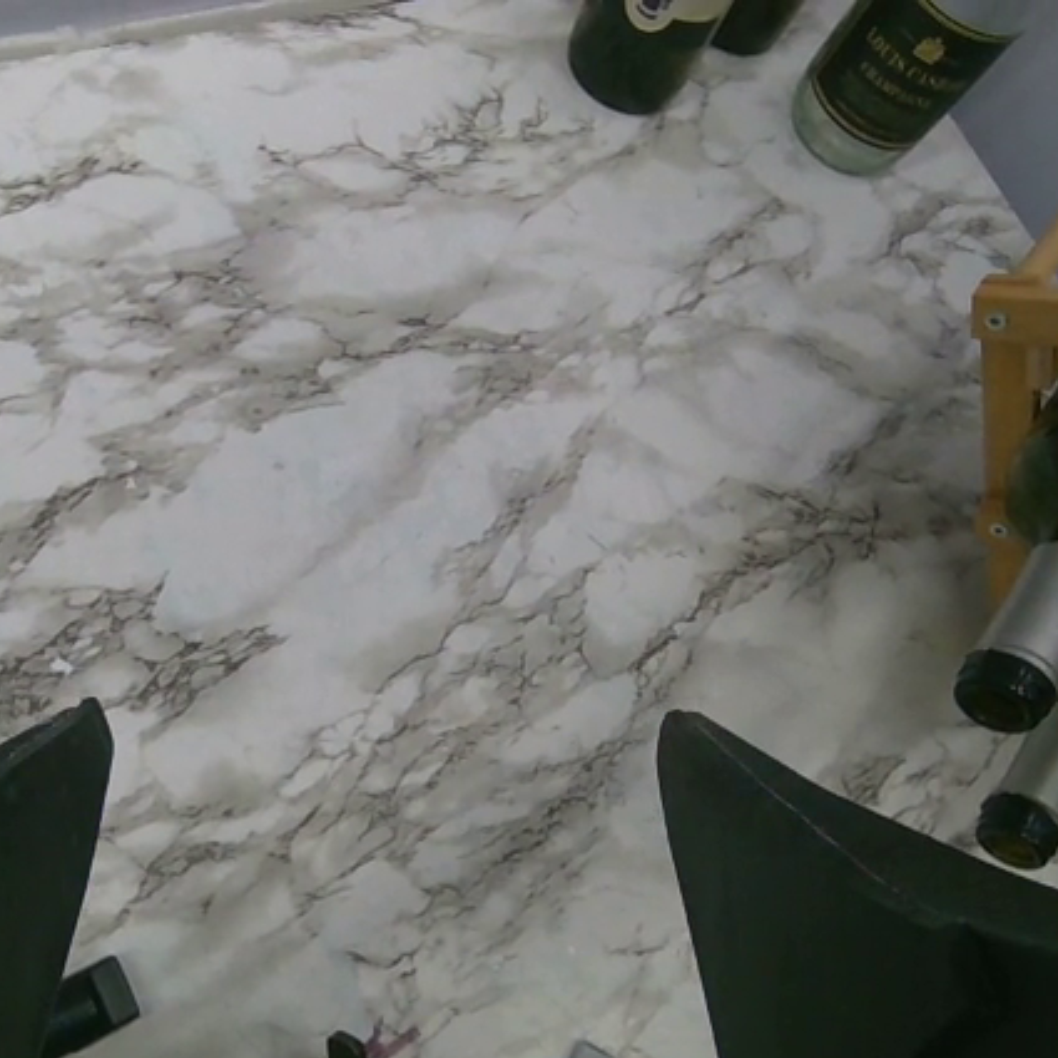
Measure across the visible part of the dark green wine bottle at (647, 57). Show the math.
True size ≈ 7.5 cm
Opposite edges: (568, 57), (698, 57)
Size in the image = 698 - 568 = 130 px
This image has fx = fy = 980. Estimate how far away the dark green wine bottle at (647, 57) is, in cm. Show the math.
Depth = focal length * true size / size in the image = 980 * 7.5 / 130 = 56.5 cm
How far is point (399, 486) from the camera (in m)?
0.460
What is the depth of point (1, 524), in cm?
41.0
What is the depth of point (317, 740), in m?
0.413
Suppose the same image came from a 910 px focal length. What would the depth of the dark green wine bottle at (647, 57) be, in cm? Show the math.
Depth = focal length * true size / size in the image = 910 * 7.5 / 130 = 52.5 cm
